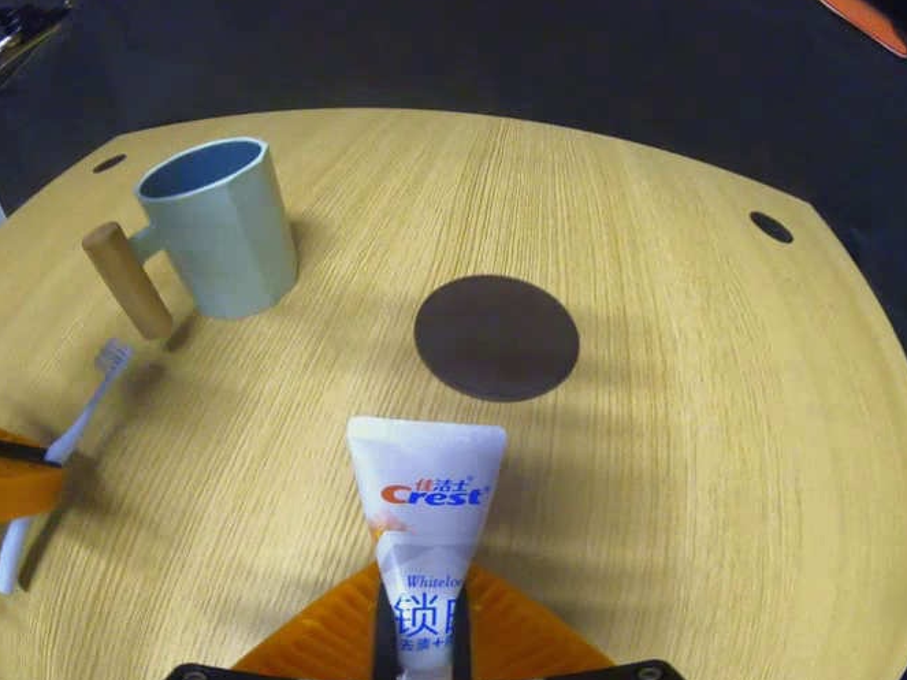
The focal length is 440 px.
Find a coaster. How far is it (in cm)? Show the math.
Pixel: (495, 338)
Edges: (415, 338), (579, 338)
Size in pixels = 579 - 415 = 164 px
Real size ≈ 8.5 cm
Distance = focal length × real size / size in pixels = 440 × 8.5 / 164 = 22.8 cm
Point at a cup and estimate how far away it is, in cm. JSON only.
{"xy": [218, 227], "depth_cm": 18.0}
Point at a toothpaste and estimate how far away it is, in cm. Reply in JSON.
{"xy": [426, 521], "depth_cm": 11.7}
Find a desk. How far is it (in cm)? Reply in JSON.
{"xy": [699, 453], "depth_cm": 17.8}
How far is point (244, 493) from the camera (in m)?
0.174
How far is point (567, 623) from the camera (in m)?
0.140
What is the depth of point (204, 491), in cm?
17.4
